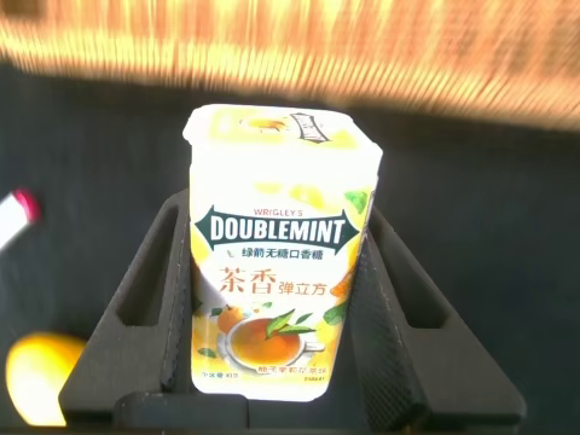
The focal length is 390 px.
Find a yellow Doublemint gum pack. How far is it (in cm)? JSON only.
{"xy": [285, 161], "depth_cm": 7.9}
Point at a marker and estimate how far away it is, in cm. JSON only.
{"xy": [12, 216], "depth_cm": 25.3}
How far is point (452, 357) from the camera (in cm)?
7.3
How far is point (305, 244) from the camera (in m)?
0.089
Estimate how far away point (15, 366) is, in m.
0.248
